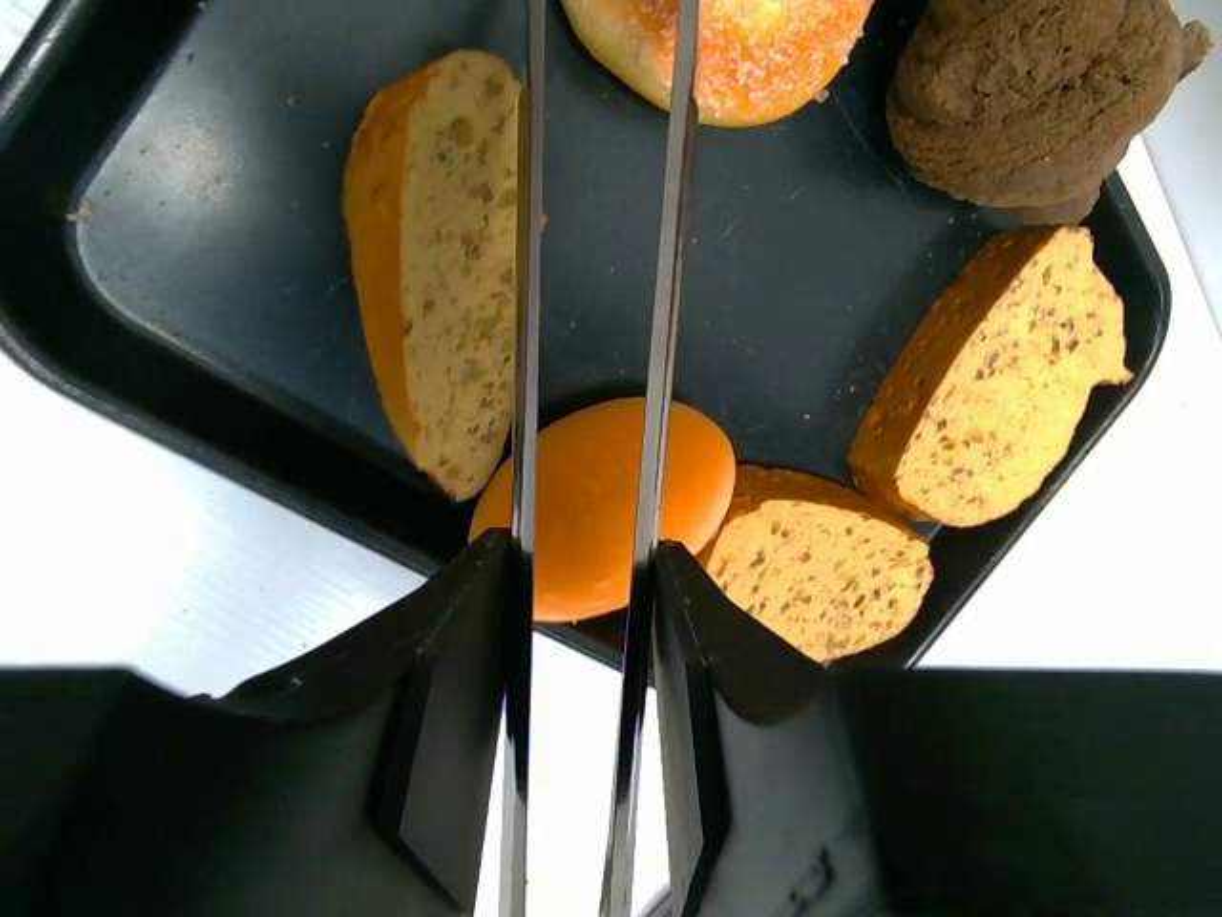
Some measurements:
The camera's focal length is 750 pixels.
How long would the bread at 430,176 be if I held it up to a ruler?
4 inches.
